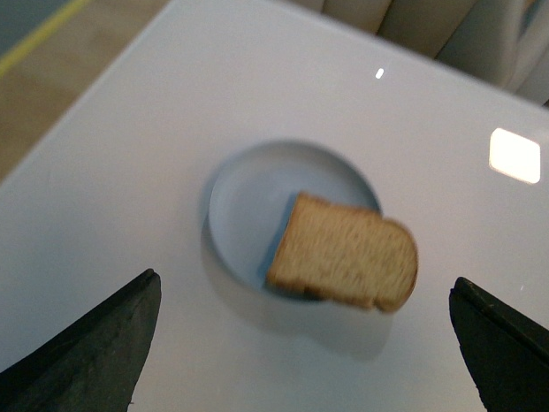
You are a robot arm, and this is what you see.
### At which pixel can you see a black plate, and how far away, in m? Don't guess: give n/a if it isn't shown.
n/a

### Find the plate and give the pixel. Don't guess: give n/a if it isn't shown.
<254, 193>

